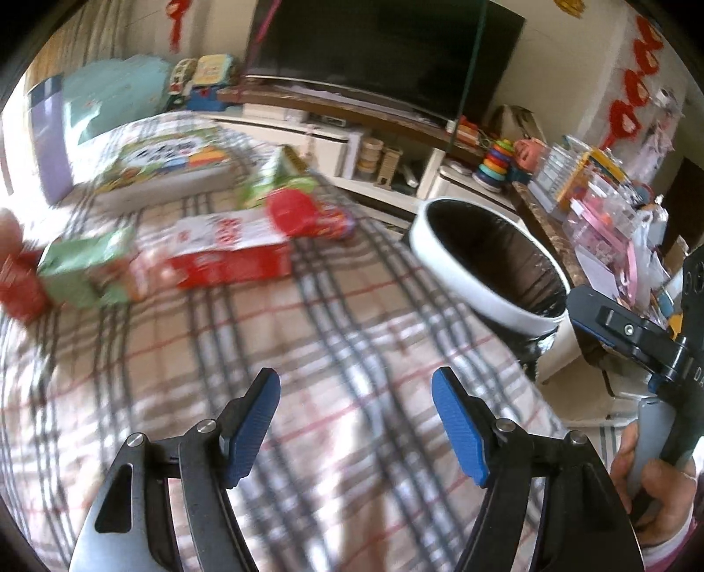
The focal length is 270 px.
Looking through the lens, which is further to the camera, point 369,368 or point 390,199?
point 390,199

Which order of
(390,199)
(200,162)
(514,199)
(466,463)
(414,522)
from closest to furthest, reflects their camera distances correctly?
(466,463) < (414,522) < (200,162) < (514,199) < (390,199)

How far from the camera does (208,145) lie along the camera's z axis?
0.915 feet

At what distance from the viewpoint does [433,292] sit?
21.1 centimetres

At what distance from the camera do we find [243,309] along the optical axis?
16.9cm

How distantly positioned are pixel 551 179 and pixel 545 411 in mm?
794

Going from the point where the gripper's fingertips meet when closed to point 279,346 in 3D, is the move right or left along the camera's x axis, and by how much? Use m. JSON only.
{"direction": "left", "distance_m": 0.047}

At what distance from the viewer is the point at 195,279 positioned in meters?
0.165

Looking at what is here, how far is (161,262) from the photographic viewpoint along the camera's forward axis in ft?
0.579

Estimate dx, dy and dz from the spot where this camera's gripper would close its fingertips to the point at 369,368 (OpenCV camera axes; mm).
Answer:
(8, 6, 35)

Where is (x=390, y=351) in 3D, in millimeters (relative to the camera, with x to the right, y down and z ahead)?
(22, 33, 179)

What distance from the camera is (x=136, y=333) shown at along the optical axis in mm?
135

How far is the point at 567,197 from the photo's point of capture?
57.1 cm

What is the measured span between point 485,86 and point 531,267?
3.458 ft

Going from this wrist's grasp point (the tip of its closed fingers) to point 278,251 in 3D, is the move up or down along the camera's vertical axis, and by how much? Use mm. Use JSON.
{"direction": "up", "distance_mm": 68}

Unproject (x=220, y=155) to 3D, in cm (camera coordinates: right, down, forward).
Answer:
(-16.0, -17.1, 26.0)

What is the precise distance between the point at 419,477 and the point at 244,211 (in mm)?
216

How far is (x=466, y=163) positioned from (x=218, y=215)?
117.0 centimetres

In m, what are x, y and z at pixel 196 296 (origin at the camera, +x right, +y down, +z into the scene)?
(-0.110, -0.004, 0.167)

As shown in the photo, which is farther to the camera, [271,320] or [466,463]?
[271,320]

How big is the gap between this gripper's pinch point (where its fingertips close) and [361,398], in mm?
30

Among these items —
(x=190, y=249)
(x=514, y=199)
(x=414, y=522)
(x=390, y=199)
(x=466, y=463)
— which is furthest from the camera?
(x=390, y=199)

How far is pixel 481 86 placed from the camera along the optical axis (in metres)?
0.812

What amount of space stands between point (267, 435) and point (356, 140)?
115.8cm

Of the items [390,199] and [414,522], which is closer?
[414,522]

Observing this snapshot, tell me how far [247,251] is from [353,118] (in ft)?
3.436

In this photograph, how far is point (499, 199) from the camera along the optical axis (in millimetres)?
1009
